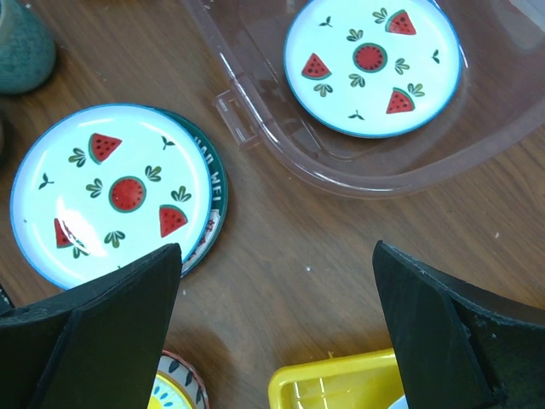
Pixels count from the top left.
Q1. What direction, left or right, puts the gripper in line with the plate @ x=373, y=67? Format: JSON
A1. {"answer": "right"}

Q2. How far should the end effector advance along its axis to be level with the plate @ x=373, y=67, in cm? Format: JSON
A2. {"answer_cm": 30.6}

